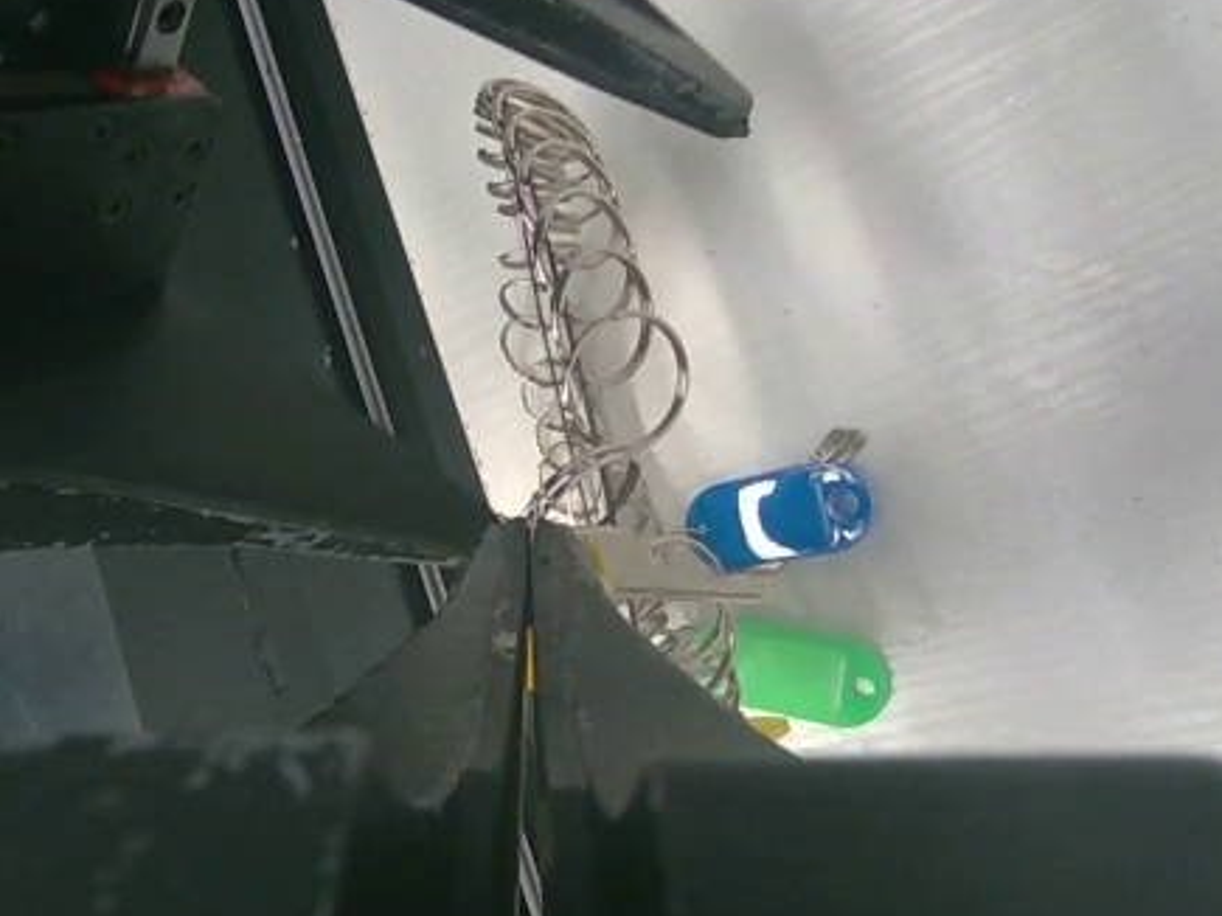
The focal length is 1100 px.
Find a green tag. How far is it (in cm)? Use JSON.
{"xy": [813, 675], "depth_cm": 26.1}
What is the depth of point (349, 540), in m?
0.17
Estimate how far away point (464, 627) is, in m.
0.10
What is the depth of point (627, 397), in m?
0.30
